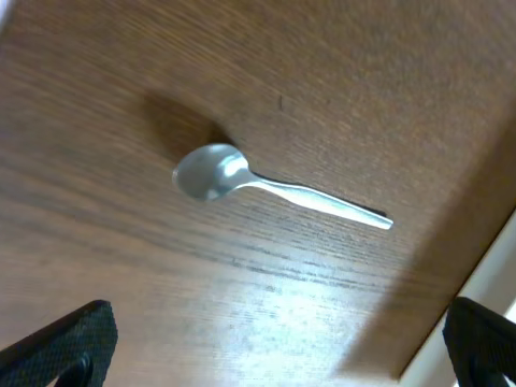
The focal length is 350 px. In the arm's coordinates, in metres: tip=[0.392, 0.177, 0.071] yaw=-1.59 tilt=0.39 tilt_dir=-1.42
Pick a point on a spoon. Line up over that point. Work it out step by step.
Spoon: pixel (213, 172)
Spot straight below the gripper: (215, 203)
Gap right in the image ≈ 0.000 m
Gap up in the image ≈ 0.016 m
Image right, in the arm's axes = (cos(yaw), sin(yaw)) = (cos(-1.59), sin(-1.59)) = (-0.019, -1.000)
Image up, in the arm's axes = (-sin(yaw), cos(yaw)) = (1.000, -0.019)
Move = gap right × image right + gap up × image up = 0.000 × (-0.019, -1.000) + 0.016 × (1.000, -0.019) = (0.016, 0.000) m
Target = tip + move = (0.392, 0.177) + (0.016, 0.000) = (0.408, 0.177) m
Length of the move = √(0.016² + 0.000²) = 0.016 m
Lined up before moving (within 0.02 m)? 0.016 < 0.02, so yes
